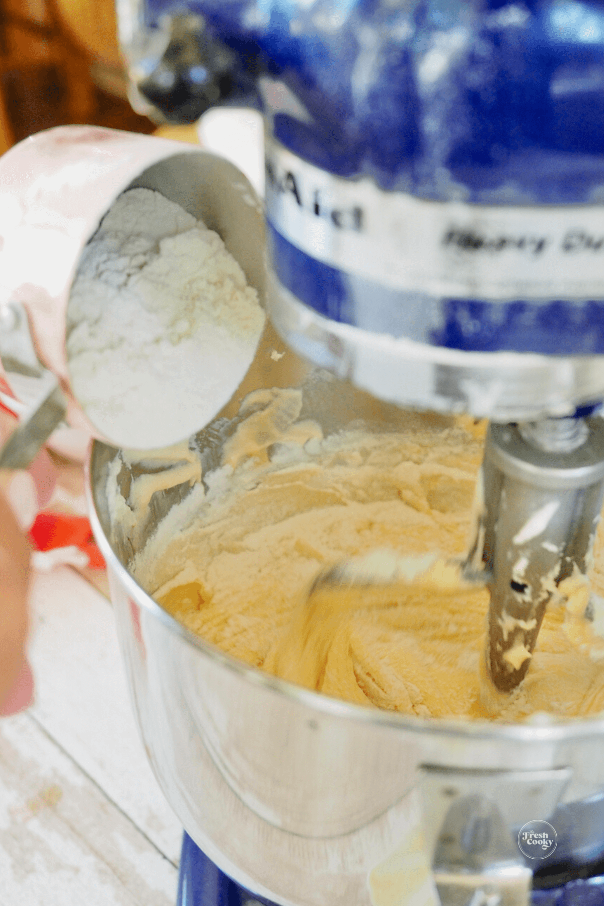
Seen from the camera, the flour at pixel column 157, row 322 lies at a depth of 41.5 cm.
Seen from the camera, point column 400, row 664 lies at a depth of 52.3 cm.
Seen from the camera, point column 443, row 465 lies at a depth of 58.2 cm.
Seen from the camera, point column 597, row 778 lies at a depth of 34.2 cm.
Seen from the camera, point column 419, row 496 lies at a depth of 58.7 cm.
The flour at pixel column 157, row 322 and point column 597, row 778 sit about 19.1 cm from each other.
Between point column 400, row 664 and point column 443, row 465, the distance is 10.2 cm.
